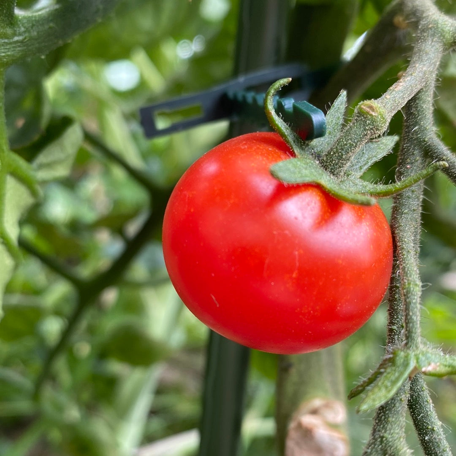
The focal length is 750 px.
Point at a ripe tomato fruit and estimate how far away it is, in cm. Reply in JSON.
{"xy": [272, 251], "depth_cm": 8.8}
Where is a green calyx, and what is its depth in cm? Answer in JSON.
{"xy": [323, 148], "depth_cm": 9.5}
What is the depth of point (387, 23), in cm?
11.9
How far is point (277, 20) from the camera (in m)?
0.14
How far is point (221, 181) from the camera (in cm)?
9.1
